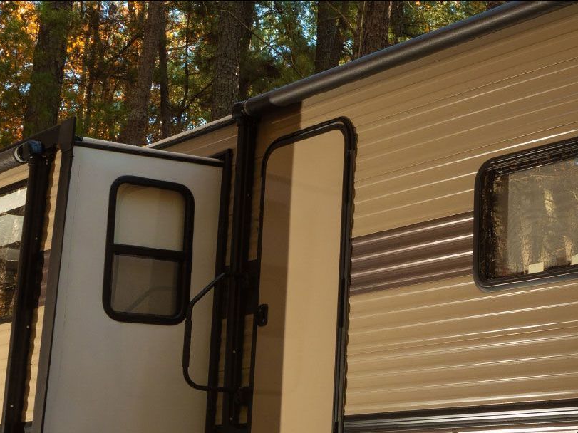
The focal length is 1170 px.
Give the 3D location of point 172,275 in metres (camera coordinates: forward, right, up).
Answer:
(5.67, -0.57, -0.29)

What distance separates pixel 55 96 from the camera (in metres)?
16.4

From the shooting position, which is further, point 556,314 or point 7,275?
point 7,275

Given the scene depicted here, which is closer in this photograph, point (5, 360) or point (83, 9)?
point (5, 360)

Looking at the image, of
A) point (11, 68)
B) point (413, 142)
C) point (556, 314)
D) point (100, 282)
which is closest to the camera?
point (556, 314)

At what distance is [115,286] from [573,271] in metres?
2.50

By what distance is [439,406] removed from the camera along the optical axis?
415cm

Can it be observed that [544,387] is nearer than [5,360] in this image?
Yes

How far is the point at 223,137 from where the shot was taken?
5.85 metres

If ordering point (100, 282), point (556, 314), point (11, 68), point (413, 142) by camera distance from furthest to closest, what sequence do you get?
point (11, 68) → point (100, 282) → point (413, 142) → point (556, 314)

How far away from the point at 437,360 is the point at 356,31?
10875mm

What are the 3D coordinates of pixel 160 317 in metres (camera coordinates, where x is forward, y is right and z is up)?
(5.57, -0.61, -0.48)

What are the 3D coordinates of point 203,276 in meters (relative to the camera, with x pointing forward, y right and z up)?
(5.67, -0.41, -0.29)

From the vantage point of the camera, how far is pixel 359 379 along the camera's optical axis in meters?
4.56

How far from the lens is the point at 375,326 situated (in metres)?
4.54

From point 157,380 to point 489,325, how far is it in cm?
202

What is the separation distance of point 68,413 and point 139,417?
0.33 meters

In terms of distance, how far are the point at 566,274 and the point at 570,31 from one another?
0.82 m

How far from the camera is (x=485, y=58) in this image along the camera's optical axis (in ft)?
14.0

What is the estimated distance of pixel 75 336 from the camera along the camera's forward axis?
5402mm

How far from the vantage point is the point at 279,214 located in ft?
17.3

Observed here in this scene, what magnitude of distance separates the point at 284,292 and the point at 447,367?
46.4 inches

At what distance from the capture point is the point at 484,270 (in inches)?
162
